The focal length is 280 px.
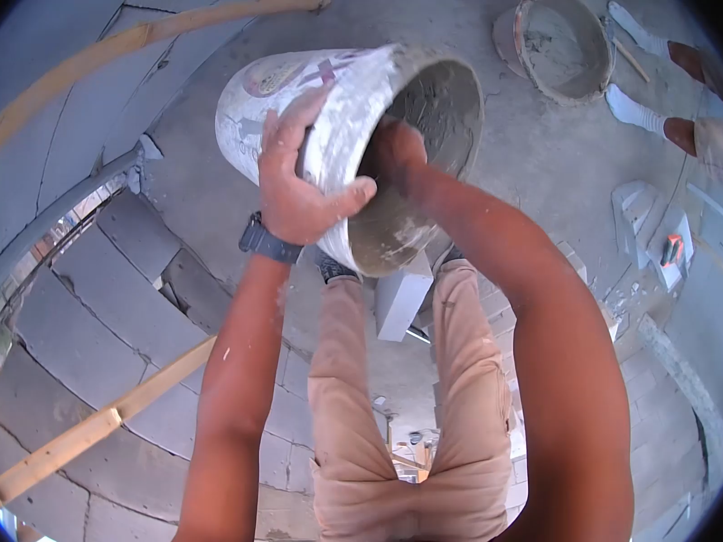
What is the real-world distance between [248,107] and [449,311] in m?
0.643

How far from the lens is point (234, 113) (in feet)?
1.127

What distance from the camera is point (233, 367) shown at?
0.254 m

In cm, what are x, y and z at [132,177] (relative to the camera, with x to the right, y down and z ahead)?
(-70.1, -29.6, 60.2)

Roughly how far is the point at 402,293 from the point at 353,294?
0.166 metres

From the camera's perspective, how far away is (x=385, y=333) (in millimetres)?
757

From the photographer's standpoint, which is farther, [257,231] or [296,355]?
[296,355]

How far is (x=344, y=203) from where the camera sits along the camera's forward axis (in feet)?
0.724

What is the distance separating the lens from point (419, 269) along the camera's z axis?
0.662m

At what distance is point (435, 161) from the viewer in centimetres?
46.7

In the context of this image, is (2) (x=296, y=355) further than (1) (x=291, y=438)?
Yes

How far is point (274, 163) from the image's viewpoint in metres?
0.229

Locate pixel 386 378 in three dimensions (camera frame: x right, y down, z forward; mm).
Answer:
(128, 529, 1300)

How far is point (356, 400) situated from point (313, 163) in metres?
0.471

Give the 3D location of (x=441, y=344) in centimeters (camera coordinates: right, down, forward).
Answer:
(21.4, 19.5, 70.4)

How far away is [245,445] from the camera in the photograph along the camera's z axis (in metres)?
0.242

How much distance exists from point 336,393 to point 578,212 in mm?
931

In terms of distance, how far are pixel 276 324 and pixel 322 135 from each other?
20.0 centimetres

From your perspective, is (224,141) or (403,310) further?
(403,310)

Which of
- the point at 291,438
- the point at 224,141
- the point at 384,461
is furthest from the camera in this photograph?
the point at 291,438

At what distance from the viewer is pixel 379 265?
0.407 meters

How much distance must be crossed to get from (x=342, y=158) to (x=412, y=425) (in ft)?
6.481

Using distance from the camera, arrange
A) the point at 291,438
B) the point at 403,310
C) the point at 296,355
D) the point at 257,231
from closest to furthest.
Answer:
1. the point at 257,231
2. the point at 403,310
3. the point at 291,438
4. the point at 296,355
